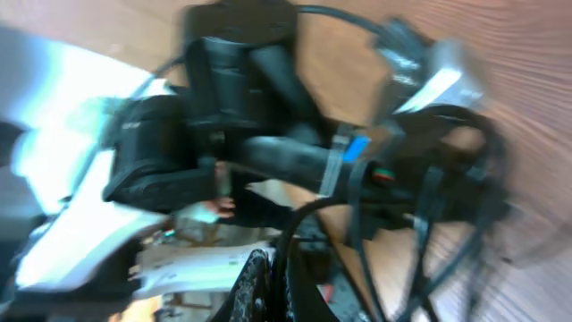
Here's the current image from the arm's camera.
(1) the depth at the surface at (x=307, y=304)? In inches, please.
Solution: Roughly 2.4 in.
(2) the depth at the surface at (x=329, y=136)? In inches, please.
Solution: Roughly 7.7 in.
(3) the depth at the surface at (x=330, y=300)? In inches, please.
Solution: Roughly 20.8 in.
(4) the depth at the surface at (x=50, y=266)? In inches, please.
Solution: Roughly 11.1 in.
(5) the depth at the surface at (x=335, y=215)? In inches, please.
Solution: Roughly 23.4 in.
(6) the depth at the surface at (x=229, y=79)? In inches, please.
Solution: Roughly 6.1 in.
